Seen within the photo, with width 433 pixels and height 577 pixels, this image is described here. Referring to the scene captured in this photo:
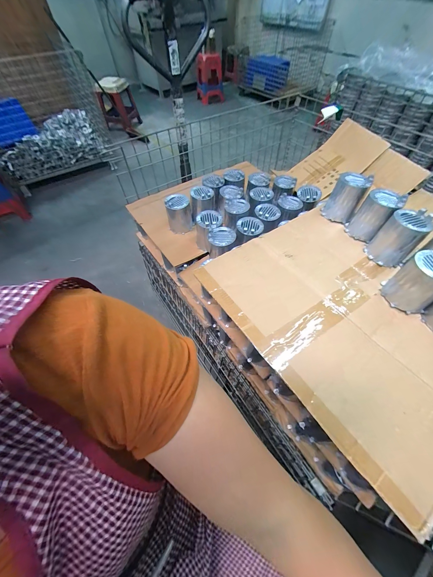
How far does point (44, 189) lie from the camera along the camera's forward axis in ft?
6.656

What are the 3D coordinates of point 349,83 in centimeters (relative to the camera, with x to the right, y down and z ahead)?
(74.5, -115.3, 124.4)

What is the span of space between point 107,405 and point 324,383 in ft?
1.298

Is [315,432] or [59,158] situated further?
[59,158]

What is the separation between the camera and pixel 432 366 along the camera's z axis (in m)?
0.439

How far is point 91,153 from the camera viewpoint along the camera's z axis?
2201mm

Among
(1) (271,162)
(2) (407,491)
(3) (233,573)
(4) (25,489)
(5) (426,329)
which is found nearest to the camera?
(4) (25,489)

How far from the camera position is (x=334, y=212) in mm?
666

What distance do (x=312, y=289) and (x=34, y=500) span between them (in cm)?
55.1

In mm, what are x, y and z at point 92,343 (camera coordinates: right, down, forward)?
(-92, 41, 165)

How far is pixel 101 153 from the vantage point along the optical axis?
2240mm

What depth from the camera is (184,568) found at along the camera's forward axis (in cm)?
34.8

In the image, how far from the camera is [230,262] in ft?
1.889

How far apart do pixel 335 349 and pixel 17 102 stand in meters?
2.896

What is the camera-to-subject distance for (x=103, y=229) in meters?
1.914

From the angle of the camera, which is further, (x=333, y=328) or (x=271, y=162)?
(x=271, y=162)

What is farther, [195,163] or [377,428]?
[195,163]

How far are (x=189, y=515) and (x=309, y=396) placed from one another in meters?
0.282

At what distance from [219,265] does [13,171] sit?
236.9 cm

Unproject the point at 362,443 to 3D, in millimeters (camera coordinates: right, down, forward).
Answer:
(241, 256, 366)

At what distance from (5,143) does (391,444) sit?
9.743 feet

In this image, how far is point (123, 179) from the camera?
0.926 meters

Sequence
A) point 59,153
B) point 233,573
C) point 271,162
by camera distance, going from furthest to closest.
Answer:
point 59,153, point 271,162, point 233,573
